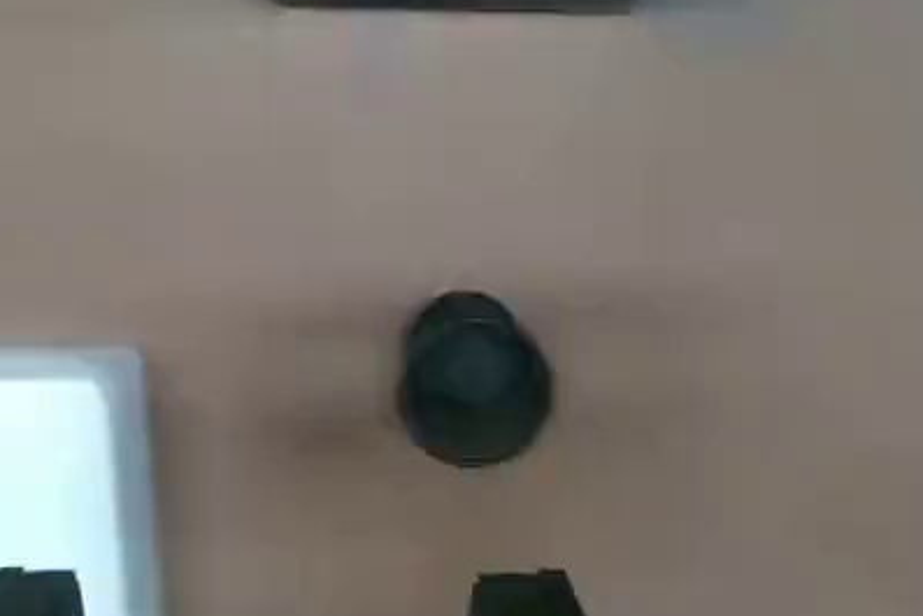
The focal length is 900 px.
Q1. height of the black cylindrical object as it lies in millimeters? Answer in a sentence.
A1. The black cylindrical object stands 105 mm high.

